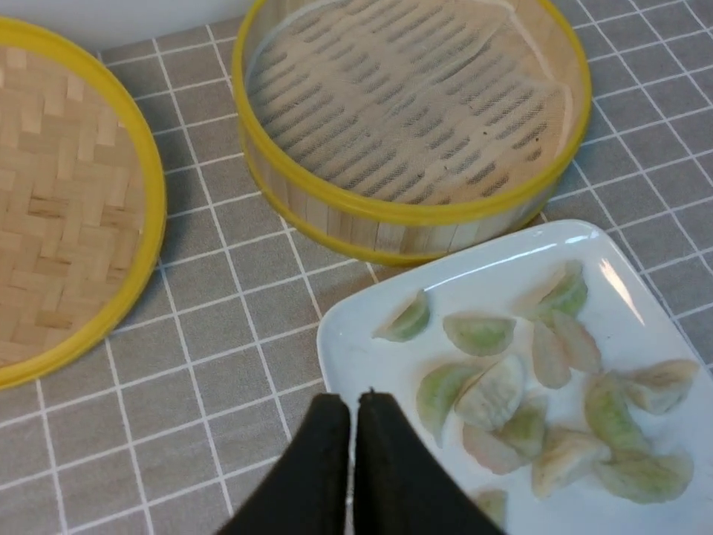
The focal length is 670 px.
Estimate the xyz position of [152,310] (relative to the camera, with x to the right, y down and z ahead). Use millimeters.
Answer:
(-141, 30, 460)

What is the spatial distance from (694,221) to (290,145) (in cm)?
31.3

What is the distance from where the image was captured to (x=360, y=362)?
1.452 ft

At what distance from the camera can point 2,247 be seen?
0.457 m

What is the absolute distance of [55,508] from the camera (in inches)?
15.62

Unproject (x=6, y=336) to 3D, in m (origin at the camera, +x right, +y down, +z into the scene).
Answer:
(-0.230, 0.045, 0.436)

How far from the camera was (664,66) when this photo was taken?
59.7 centimetres

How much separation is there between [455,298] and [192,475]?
0.210 metres

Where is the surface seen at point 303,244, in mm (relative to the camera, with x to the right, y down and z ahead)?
(-39, -17, 491)

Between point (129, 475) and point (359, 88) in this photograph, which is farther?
point (359, 88)

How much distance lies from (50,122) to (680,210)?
47.3 cm

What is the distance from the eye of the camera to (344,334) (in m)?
0.443

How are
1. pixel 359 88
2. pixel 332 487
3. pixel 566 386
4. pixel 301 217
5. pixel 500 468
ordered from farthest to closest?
pixel 359 88, pixel 301 217, pixel 566 386, pixel 500 468, pixel 332 487

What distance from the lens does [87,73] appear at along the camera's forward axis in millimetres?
466

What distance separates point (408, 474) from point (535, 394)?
37.2 centimetres

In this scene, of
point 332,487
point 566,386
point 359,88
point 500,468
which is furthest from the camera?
point 359,88

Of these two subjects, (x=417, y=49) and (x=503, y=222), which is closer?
(x=503, y=222)

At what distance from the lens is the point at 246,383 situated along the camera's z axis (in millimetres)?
440

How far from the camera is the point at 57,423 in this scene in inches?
16.53

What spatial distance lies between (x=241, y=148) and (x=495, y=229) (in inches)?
8.16

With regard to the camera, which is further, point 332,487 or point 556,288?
point 556,288

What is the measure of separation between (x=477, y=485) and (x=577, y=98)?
280 mm

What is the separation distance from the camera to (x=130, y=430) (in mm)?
421
